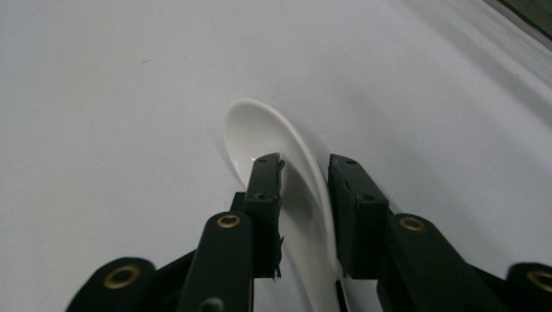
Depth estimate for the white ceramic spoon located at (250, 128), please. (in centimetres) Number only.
10.7
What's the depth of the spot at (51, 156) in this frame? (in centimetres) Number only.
13.2
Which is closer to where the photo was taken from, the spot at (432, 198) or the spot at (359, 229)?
spot at (359, 229)
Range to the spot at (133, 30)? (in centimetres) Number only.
15.6
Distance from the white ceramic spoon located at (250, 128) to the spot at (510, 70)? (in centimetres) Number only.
11.8
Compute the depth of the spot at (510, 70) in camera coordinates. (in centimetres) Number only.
12.4
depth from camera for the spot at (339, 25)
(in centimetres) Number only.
14.3
